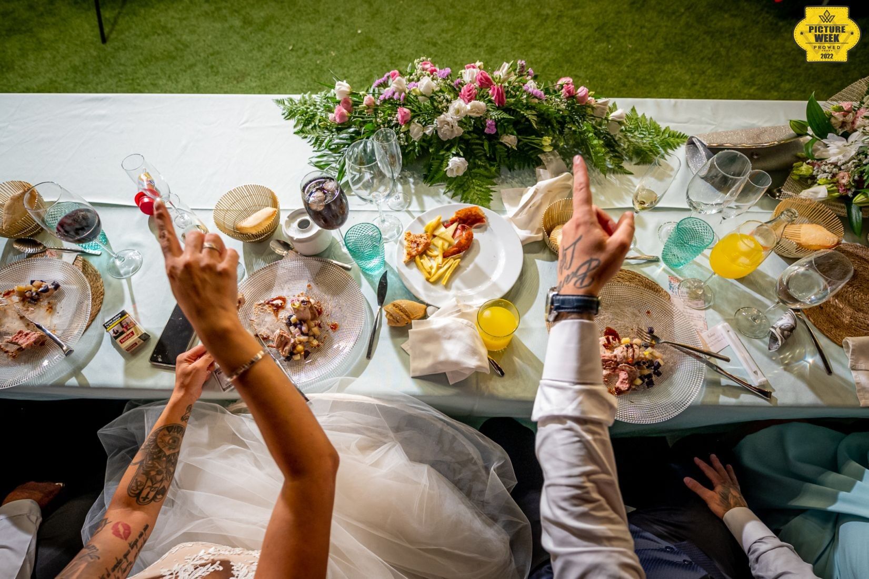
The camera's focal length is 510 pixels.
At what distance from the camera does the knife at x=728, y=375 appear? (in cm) 96.9 centimetres.
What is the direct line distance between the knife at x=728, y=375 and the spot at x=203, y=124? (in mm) 1384 millimetres.
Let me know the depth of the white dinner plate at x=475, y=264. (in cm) 108.0 centimetres.
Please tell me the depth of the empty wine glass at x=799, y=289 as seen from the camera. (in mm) 994 millimetres.
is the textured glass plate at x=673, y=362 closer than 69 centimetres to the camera No.
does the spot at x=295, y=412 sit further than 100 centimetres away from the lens No.
